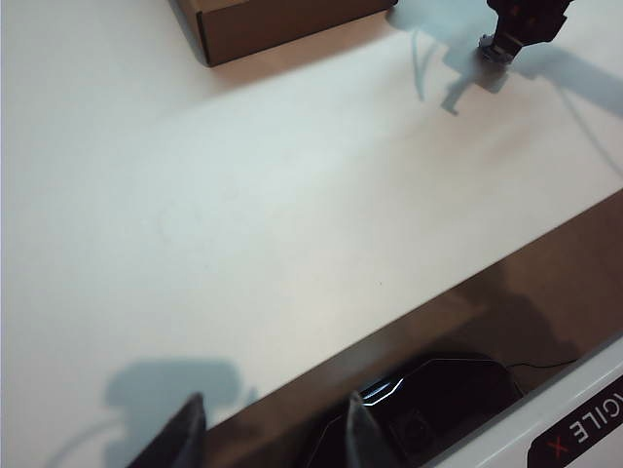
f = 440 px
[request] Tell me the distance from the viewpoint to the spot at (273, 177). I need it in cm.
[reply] about 38.1 cm
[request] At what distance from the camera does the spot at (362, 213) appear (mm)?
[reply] about 379 mm
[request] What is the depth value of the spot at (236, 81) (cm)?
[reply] about 40.8 cm
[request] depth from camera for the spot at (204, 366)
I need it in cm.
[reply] about 32.5 cm
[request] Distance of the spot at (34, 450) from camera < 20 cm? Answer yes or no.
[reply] no
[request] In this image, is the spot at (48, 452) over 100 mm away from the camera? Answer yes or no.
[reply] yes
